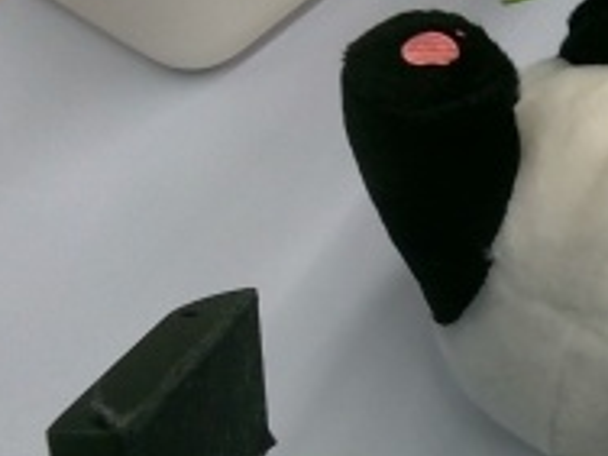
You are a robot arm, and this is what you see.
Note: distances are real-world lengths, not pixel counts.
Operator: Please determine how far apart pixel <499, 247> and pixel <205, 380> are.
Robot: Close to 0.110 m.
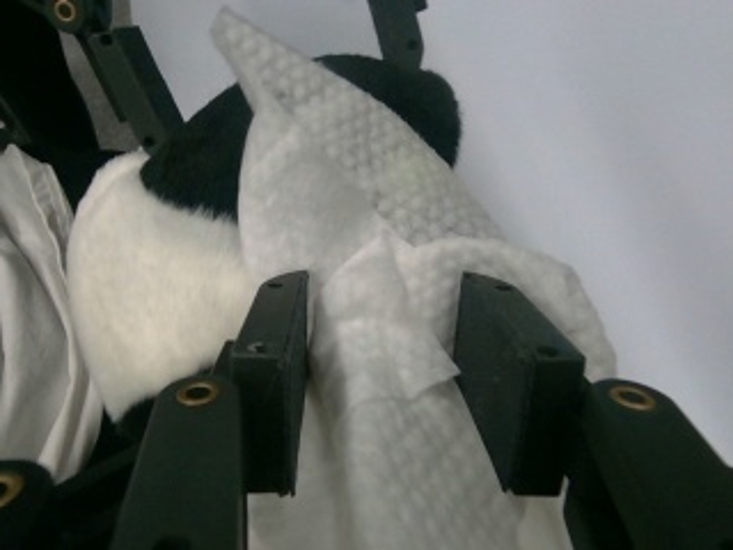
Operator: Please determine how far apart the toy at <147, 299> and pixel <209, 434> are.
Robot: Close to 0.069 m.
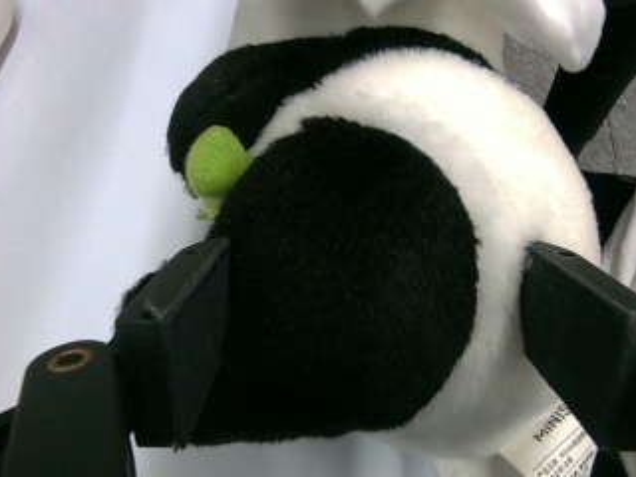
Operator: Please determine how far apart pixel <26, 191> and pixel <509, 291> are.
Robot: Close to 0.261 m.
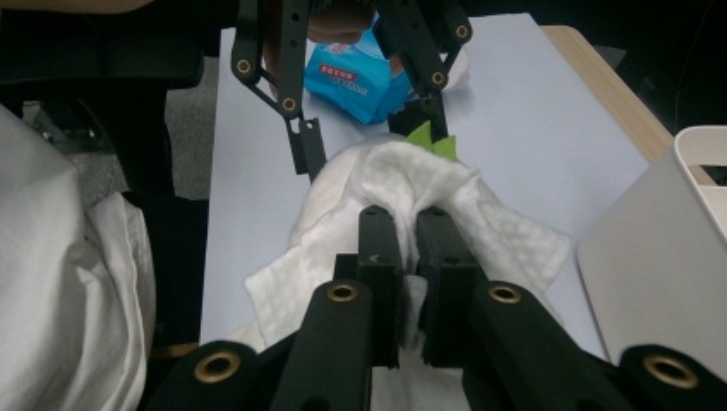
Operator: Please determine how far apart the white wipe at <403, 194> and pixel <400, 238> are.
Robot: Close to 0.015 m.
